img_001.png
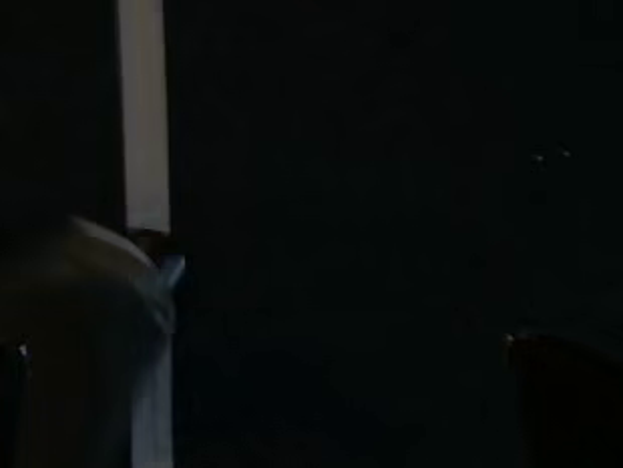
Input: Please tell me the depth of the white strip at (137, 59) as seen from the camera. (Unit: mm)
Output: I'd say 570 mm.
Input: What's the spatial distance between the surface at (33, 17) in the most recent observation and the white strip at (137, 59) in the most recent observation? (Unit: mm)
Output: approx 81 mm
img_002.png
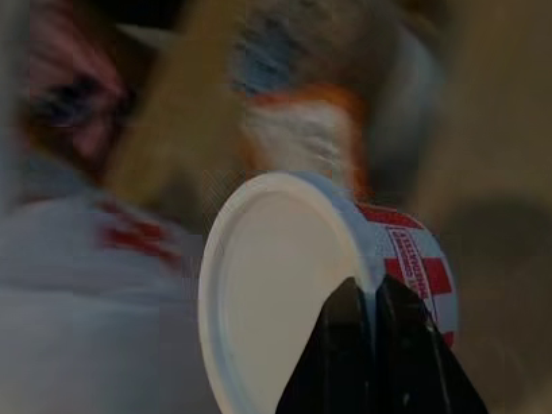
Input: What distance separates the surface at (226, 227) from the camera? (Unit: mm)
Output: Roughly 152 mm.
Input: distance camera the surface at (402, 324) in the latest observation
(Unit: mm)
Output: Roughly 82 mm.
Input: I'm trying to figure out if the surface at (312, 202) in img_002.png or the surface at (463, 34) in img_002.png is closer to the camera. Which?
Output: It's the surface at (312, 202) in img_002.png.
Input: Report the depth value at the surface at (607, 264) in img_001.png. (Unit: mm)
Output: 648 mm, roughly.
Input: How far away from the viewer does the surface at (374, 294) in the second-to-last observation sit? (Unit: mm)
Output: Maybe 625 mm.
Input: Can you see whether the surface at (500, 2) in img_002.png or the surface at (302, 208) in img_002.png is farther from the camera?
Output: That would be the surface at (500, 2) in img_002.png.
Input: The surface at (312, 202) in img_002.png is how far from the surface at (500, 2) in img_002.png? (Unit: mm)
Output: Best guess: 145 mm.
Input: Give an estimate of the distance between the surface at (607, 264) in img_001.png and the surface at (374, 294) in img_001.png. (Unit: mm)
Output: It comes to 177 mm.
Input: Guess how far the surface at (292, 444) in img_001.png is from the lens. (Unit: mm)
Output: The surface at (292, 444) in img_001.png sits about 634 mm away.
